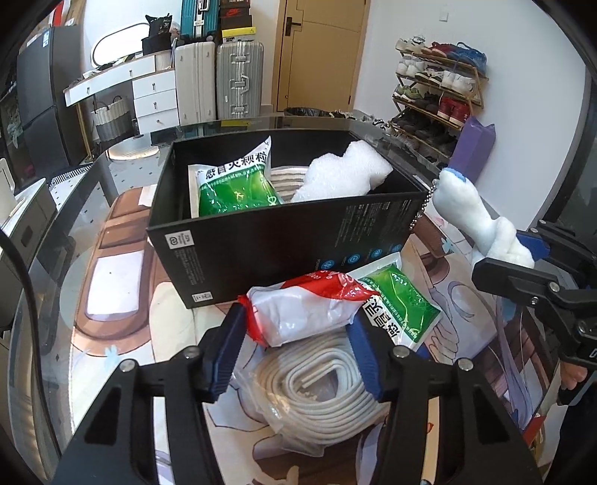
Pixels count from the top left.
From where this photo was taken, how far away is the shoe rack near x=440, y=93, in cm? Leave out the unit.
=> 104.0
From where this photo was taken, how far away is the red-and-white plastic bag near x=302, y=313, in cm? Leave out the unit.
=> 9.4
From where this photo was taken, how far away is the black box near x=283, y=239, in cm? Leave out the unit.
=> 11.8
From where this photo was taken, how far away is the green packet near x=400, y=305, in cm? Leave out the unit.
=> 13.8
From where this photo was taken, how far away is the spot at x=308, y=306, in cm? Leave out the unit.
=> 9.4
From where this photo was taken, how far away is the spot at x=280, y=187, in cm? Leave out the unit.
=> 16.8
